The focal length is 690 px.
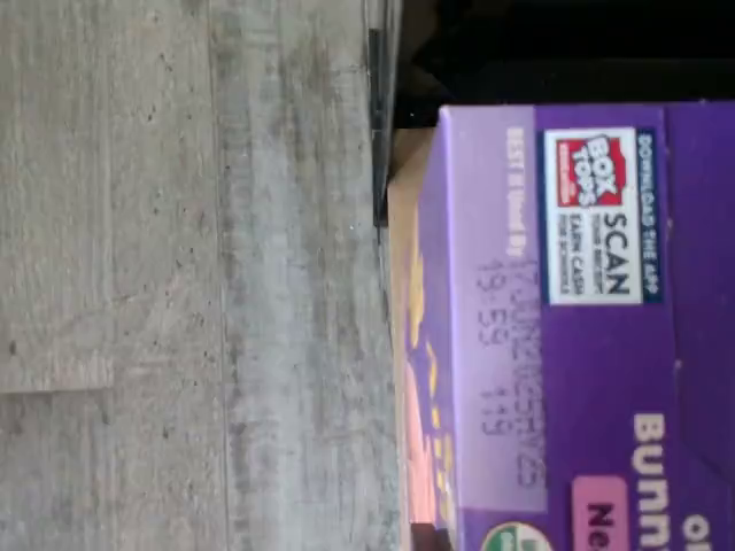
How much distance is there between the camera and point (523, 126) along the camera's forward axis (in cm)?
10.5

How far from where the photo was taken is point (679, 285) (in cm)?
10.2

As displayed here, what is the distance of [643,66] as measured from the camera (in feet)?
0.825

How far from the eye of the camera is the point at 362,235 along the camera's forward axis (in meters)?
0.380

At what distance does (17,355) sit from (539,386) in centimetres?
34.2

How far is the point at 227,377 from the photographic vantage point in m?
0.371

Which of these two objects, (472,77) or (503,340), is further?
(472,77)

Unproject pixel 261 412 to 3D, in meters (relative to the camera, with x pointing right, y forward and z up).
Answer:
(-0.062, 0.370, -0.067)

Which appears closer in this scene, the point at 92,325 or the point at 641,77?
the point at 641,77

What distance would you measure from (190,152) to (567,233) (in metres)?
0.313

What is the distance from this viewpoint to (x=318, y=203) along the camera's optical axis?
38.0cm

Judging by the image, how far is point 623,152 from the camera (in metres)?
0.104

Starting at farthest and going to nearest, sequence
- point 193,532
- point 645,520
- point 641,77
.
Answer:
point 193,532, point 641,77, point 645,520

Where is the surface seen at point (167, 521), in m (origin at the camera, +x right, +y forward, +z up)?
(-0.110, 0.364, -0.122)

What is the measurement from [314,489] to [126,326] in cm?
13.2

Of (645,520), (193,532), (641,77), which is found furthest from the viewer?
(193,532)

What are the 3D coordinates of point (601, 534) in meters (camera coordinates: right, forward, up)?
(0.032, 0.100, -0.035)

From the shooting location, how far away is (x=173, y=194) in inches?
14.86

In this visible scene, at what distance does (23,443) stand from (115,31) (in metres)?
0.227

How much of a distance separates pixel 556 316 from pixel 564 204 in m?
0.017

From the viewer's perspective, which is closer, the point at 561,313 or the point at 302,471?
the point at 561,313

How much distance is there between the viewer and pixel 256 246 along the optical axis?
0.377 meters

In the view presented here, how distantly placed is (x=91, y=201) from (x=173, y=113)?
0.215 feet
